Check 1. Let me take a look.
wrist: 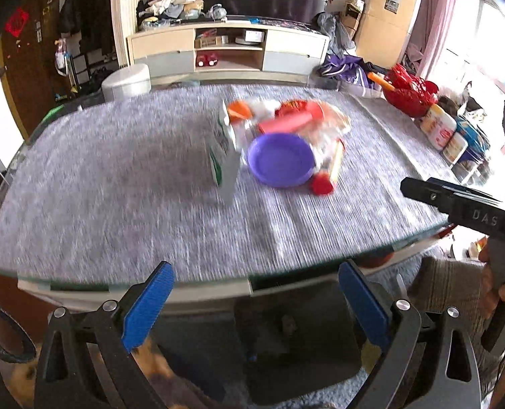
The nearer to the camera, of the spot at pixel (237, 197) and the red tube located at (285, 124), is the spot at pixel (237, 197).
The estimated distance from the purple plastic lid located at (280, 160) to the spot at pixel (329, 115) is 10.2 centimeters.
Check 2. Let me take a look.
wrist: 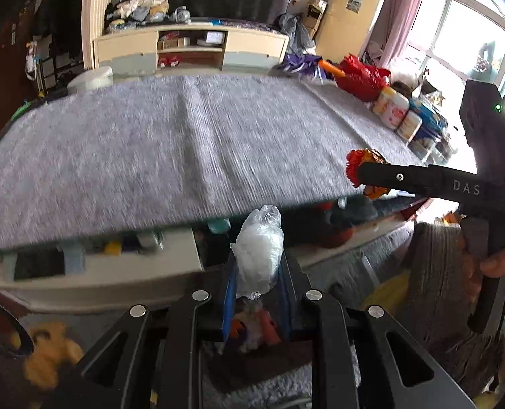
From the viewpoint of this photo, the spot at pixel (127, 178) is 18.5 centimeters away.
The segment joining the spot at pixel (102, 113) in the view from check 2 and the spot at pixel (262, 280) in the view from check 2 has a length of 35.7 centimeters.
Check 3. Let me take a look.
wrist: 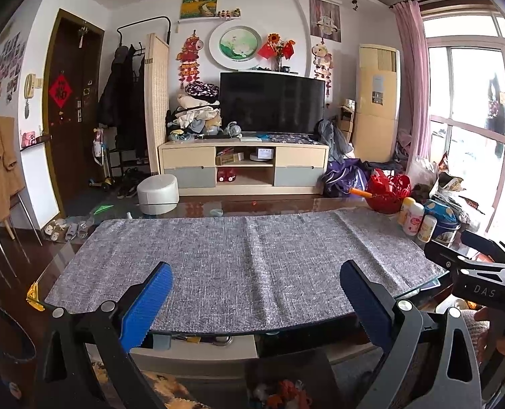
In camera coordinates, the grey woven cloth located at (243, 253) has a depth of 48.0 centimeters.
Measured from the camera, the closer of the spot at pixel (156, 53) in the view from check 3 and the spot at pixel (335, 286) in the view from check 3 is the spot at pixel (335, 286) in the view from check 3.
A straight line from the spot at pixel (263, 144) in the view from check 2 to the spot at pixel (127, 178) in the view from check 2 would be 17.0 centimeters long.
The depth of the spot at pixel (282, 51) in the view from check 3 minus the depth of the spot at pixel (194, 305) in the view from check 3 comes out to 133.1 centimeters.
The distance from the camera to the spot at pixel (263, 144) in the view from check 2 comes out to 26.1 centimeters.
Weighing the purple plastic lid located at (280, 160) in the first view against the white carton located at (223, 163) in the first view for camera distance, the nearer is the white carton.
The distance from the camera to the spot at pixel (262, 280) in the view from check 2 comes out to 10.3 centimeters.
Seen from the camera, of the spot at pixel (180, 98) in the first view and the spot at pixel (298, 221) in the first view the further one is the spot at pixel (180, 98) in the first view.
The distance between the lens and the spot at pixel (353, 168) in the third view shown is 176.2 centimeters.
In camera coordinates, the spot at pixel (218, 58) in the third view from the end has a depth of 132.4 centimeters.
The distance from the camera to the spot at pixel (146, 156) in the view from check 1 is 24.6 centimeters.
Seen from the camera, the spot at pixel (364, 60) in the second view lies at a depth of 141.5 centimeters.
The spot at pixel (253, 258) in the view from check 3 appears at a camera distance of 45.9 centimeters.
